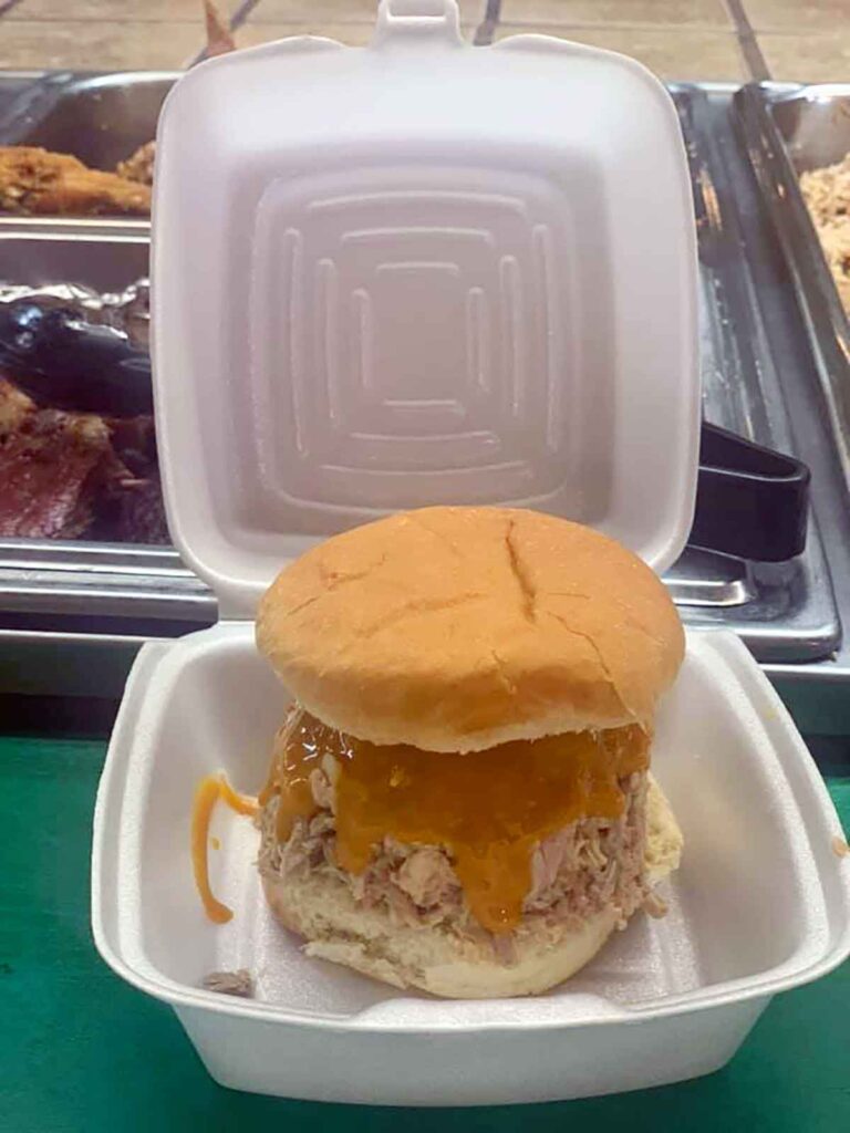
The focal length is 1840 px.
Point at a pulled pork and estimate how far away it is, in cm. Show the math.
Location: (436, 886)
Endpoints: (260, 859), (644, 876)
Size in the image = sqrt((644 - 260)**2 + (876 - 859)**2) = 384 px
True size ~ 9.4 cm
Depth = focal length * true size / size in the image = 1840 * 9.4 / 384 = 45.0 cm
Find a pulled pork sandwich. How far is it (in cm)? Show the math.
Location: (468, 749)
Endpoints: (444, 994), (488, 508)
Size in the image = sqrt((488 - 444)**2 + (994 - 508)**2) = 488 px
True size ~ 11.8 cm
Depth = focal length * true size / size in the image = 1840 * 11.8 / 488 = 44.5 cm
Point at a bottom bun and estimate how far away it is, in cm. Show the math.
Location: (443, 946)
Endpoints: (303, 949), (674, 868)
Size in the image = sqrt((674 - 303)**2 + (949 - 868)**2) = 380 px
True size ~ 9.3 cm
Depth = focal length * true size / size in the image = 1840 * 9.3 / 380 = 45.0 cm
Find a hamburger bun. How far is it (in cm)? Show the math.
Location: (472, 630)
Endpoints: (257, 626), (682, 633)
Size in the image = sqrt((682 - 257)**2 + (633 - 626)**2) = 425 px
True size ~ 10.1 cm
Depth = focal length * true size / size in the image = 1840 * 10.1 / 425 = 43.7 cm
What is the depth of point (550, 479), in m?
0.56
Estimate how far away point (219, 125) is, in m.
0.53
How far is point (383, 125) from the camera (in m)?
0.54
